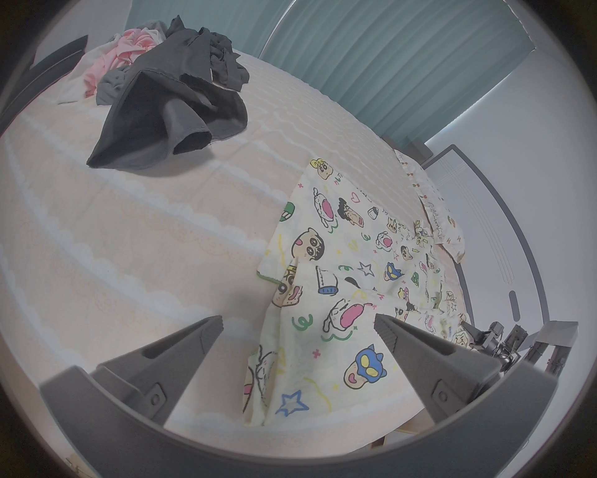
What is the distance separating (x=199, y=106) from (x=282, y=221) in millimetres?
199

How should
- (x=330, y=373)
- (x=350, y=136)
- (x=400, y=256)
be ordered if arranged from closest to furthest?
1. (x=330, y=373)
2. (x=400, y=256)
3. (x=350, y=136)

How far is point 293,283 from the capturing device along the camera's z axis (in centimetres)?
14.4

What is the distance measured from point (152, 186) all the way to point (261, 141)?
6.99 inches

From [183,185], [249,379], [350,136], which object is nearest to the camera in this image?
[249,379]

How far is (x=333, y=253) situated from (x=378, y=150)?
80.6 centimetres

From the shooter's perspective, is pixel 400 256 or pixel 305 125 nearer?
pixel 400 256

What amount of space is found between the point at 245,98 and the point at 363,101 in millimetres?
1327

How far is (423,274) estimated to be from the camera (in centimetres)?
33.6

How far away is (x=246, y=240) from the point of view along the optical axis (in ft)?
0.49

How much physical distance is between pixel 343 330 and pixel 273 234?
0.392ft

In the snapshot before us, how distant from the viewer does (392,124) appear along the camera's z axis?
3.874 ft

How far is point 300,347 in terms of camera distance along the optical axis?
0.12 meters

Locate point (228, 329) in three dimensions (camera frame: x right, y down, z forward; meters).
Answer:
(-0.053, 0.070, 0.109)

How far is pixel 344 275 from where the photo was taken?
18.5cm

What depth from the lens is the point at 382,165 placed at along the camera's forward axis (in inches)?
23.39

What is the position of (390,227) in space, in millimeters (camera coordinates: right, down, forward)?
(202, -24, 322)

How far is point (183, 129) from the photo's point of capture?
0.369 ft

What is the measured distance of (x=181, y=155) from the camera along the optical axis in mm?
151

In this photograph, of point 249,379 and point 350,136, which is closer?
point 249,379

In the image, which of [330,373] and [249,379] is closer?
[249,379]

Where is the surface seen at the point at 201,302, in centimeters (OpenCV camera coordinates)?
(-7.3, 4.9, 10.7)

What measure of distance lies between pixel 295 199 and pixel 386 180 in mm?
464
